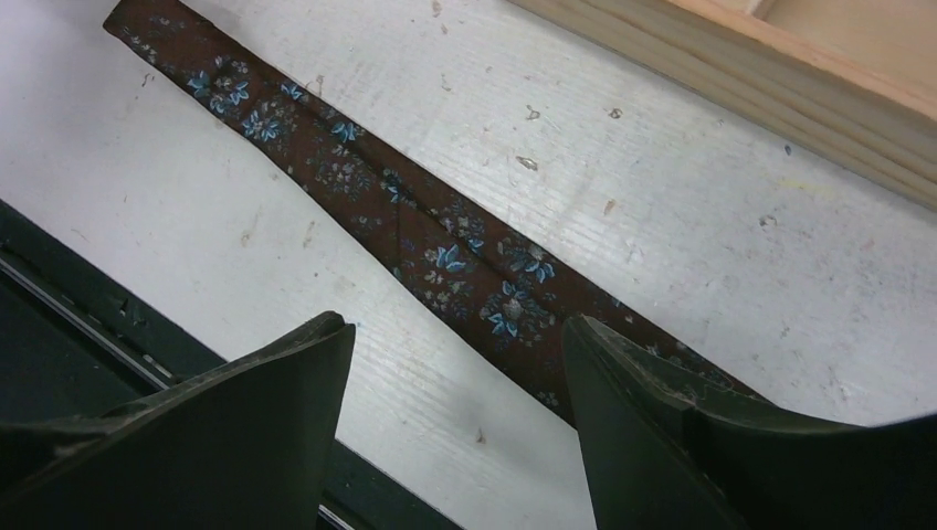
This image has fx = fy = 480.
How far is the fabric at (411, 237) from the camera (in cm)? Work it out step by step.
Actual span ≈ 4.8 cm
Opposite edges: (389, 270), (447, 185)
Apparent span = √((447 − 389)² + (270 − 185)²) = 103 px
Distance = focal length × actual span / apparent span = 480 × 4.8 / 103 = 22.4 cm
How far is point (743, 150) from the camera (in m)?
0.201
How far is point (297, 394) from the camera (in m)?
0.106
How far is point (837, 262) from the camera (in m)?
0.188
